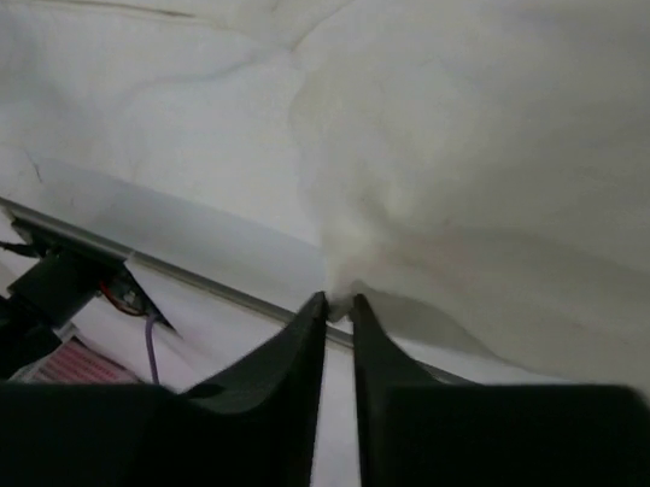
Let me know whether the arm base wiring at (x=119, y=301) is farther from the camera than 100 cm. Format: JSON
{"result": false}
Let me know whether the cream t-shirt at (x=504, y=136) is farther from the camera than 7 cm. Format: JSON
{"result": true}
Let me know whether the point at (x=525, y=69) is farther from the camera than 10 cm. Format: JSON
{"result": true}
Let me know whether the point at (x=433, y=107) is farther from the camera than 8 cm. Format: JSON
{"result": true}
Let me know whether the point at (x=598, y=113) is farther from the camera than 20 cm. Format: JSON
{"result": false}
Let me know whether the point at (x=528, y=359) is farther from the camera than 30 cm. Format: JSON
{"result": false}
